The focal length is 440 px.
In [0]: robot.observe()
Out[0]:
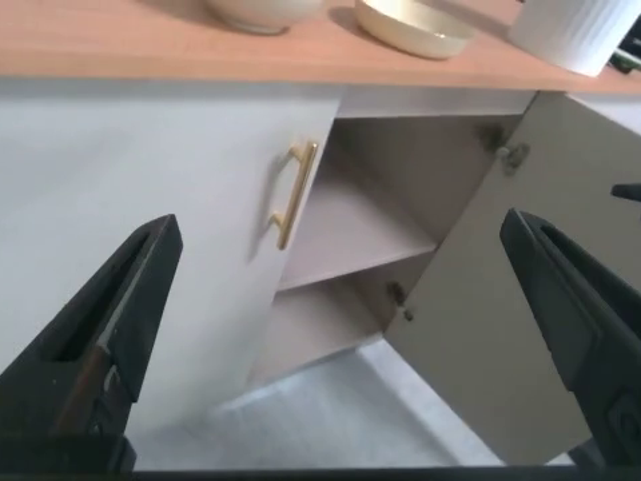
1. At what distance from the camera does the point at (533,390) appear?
~80.9 centimetres
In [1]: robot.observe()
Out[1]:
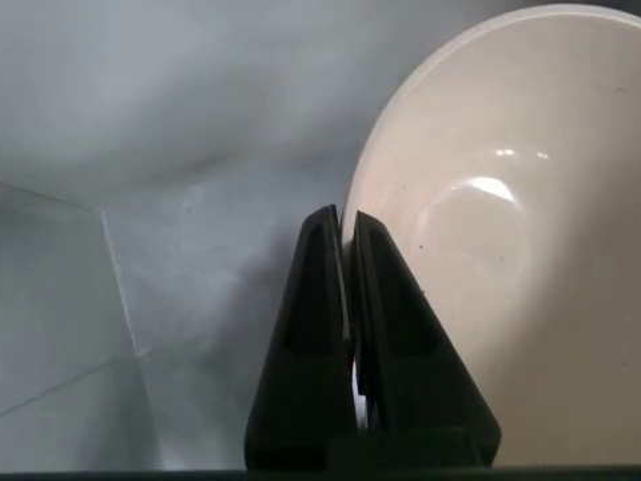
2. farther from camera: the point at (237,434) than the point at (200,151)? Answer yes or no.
yes
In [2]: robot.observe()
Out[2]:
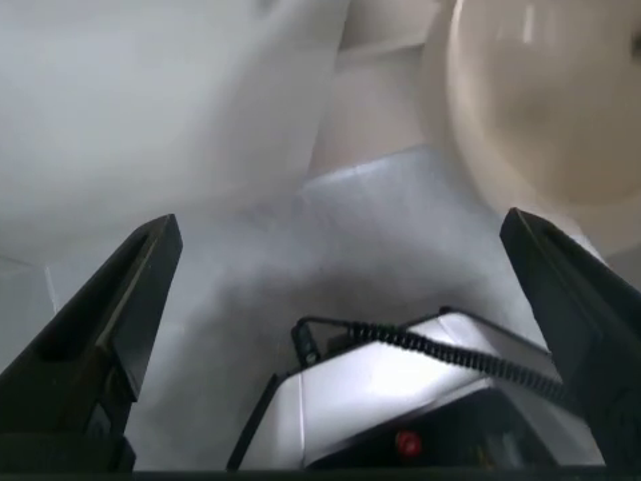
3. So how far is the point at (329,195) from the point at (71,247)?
~42.4 centimetres
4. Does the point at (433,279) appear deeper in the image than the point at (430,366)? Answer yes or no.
yes
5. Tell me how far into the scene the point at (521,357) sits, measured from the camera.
~53.2 centimetres
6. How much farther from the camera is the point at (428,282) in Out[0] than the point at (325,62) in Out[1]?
55.0 centimetres
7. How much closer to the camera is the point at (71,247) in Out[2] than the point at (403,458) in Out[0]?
36.8 centimetres
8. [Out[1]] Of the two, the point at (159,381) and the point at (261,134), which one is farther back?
the point at (159,381)
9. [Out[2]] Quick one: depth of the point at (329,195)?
~79.7 centimetres
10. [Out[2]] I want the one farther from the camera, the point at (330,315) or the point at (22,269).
the point at (330,315)
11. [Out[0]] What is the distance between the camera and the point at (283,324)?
~101.4 centimetres
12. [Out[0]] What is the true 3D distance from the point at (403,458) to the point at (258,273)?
~63.1 centimetres
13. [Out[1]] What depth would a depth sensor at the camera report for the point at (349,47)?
~34.8 centimetres
